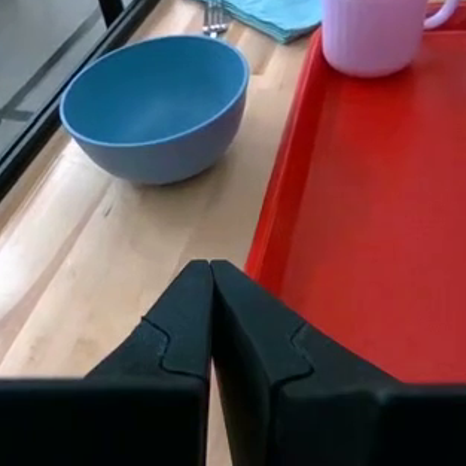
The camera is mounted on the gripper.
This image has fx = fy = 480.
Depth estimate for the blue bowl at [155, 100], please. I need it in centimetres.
45.1
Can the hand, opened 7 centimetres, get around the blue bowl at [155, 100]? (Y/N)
N
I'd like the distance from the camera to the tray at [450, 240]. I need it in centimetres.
30.9
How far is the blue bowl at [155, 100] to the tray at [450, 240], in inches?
10.6
